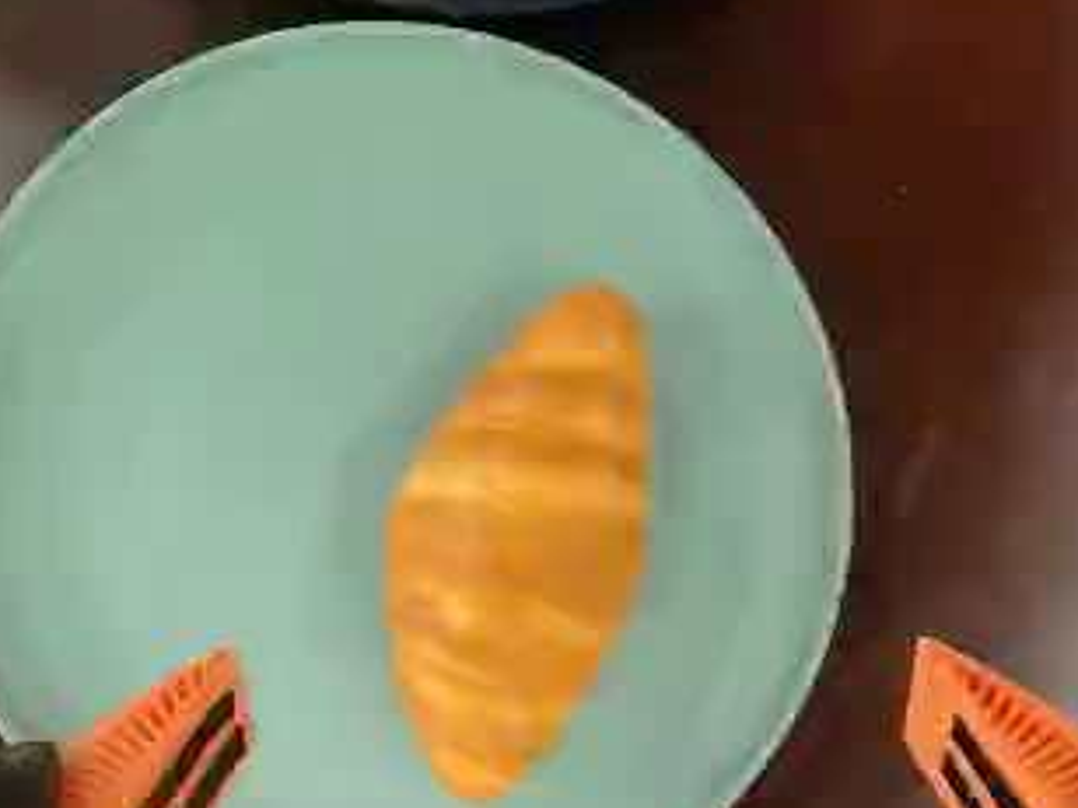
Query: Does the croissant measure more than 1 inch in width? Reply YES or NO.
Result: YES
Query: Which side of the image would the croissant move toward on its way to the round green plate near column 211, row 337, the left or the right?
Result: left
Query: If the robot picked up the croissant and carried it over to the round green plate near column 211, row 337, would it move up or down in the image?
Result: up
